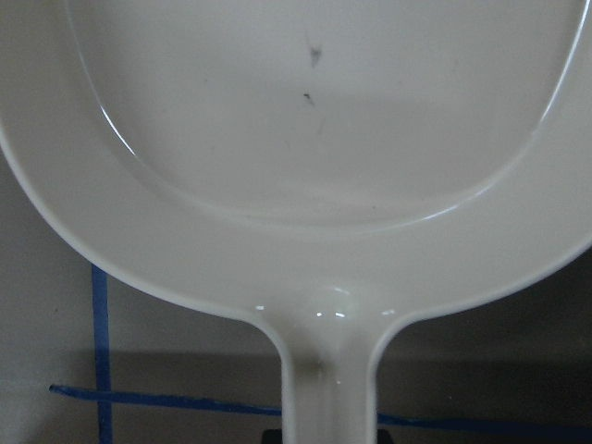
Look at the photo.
please estimate depth for the point at (322, 301)
Reply in plain English. The depth is 16.7 cm.
Camera-to-point at (353, 421) range? Reply in plain English. The camera is 15.1 cm from the point at (353, 421).
Distance from camera to the point at (457, 419): does it exceed 59 cm? no
